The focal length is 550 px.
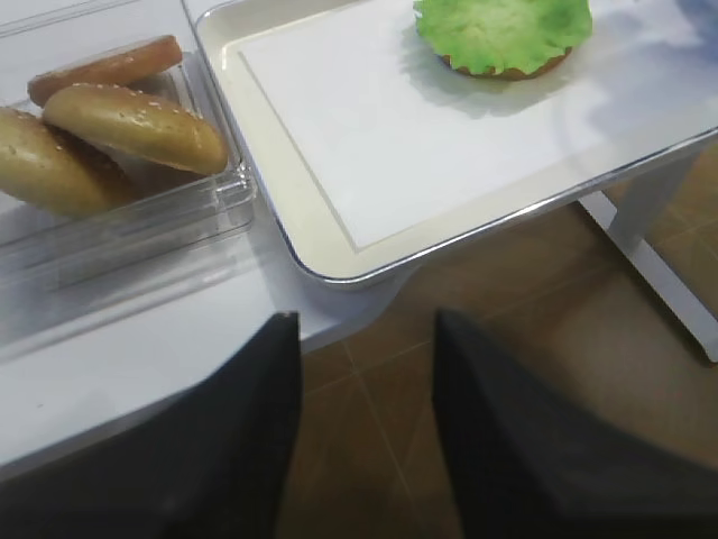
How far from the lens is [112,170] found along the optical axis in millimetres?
278

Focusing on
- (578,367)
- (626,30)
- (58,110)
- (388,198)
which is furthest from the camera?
(578,367)

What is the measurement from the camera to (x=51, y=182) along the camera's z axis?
24.8 centimetres

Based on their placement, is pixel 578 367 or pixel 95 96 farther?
pixel 578 367

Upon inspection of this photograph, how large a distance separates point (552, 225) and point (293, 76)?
95.7cm

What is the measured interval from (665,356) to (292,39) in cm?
100.1

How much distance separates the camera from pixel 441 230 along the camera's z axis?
11.41 inches

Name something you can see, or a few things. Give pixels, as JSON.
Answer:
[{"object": "brown floor", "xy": [539, 358]}]

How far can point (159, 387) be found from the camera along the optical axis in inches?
10.31

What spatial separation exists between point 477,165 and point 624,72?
12.3 cm

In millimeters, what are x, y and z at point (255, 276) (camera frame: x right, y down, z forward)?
(-56, 17, 291)

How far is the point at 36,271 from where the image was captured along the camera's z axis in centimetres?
28.4

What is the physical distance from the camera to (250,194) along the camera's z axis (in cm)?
28.4

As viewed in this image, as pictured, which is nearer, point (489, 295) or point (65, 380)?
point (65, 380)

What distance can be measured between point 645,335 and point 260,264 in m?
1.018

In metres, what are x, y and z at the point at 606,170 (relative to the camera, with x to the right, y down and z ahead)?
(0.136, -0.041, 0.305)

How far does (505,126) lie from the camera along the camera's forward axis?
0.335m

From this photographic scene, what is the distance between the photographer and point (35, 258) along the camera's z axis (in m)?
0.286
